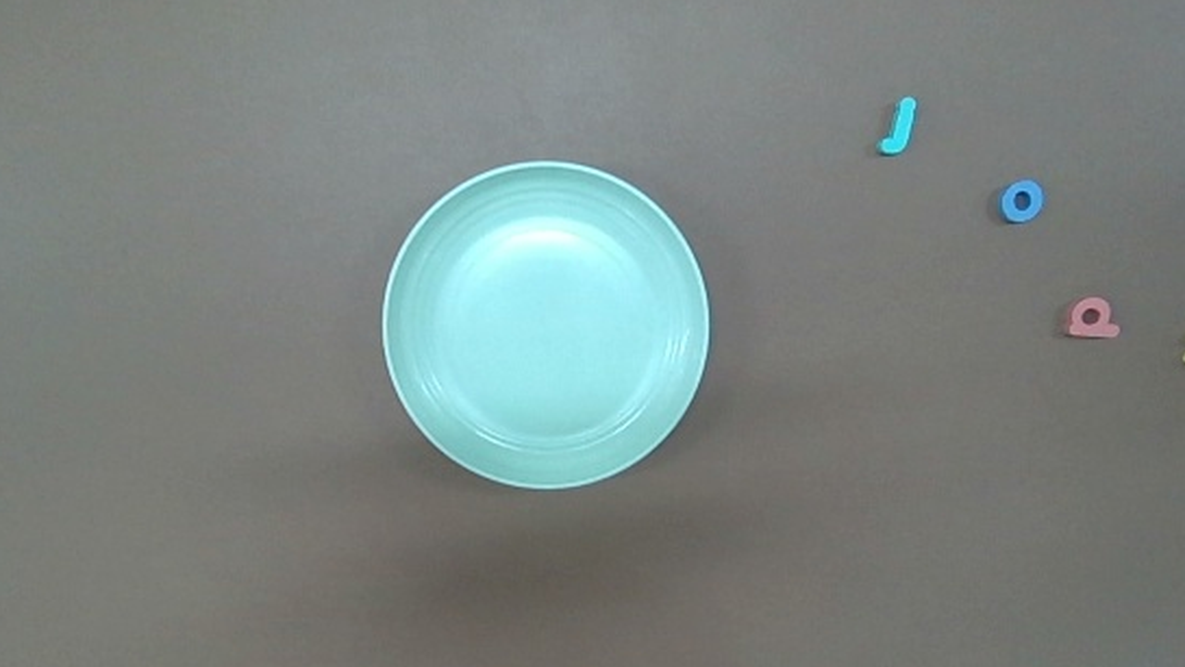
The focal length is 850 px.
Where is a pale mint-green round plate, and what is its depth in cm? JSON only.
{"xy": [542, 313], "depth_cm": 52.5}
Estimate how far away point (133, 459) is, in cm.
54.9
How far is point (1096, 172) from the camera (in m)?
0.514
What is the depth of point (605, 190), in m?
0.491
